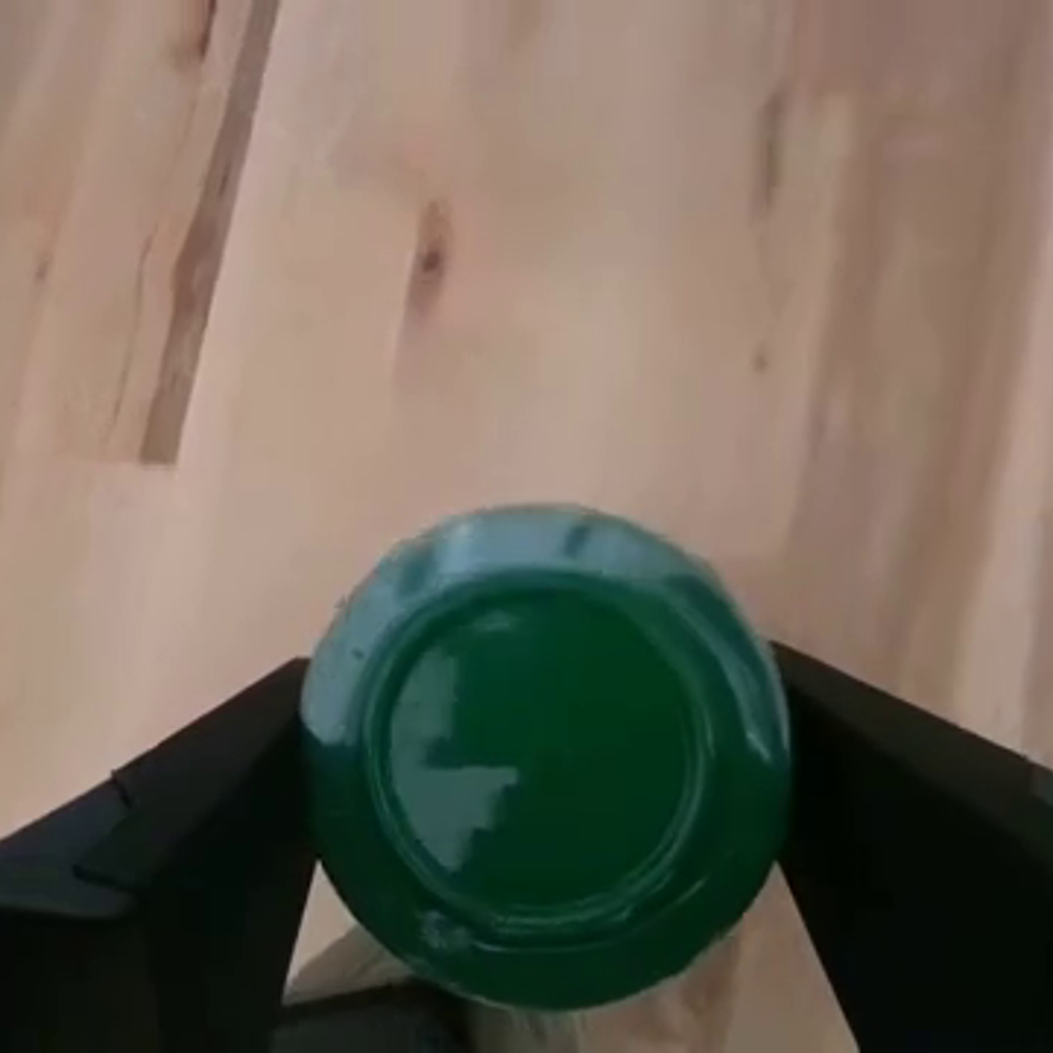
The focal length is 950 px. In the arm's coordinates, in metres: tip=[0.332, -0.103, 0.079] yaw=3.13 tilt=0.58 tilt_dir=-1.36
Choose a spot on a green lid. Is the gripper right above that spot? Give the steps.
Green lid: pixel (545, 721)
Spot straight below the gripper: (534, 700)
Gap right in the picture ≈ 0.003 m
Gap up in the picture ≈ -0.003 m
Picture right, in the arm's axes = (cos(yaw), sin(yaw)) = (cos(3.13), sin(3.13)) = (-1.000, 0.012)
Picture up, in the arm's axes = (-sin(yaw), cos(yaw)) = (-0.012, -1.000)
Move = gap right · picture right + gap up · picture up = 0.003 · (-1.000, 0.012) + (-0.003) · (-0.012, -1.000) = (-0.003, 0.003) m
New position = tip + move = (0.332, -0.103) + (-0.003, 0.003) = (0.329, -0.100) m
Length of the move = √((-0.003)² + 0.003²) = 0.004 m
Lined up (within 0.02 m)? 0.004 < 0.02, so yes
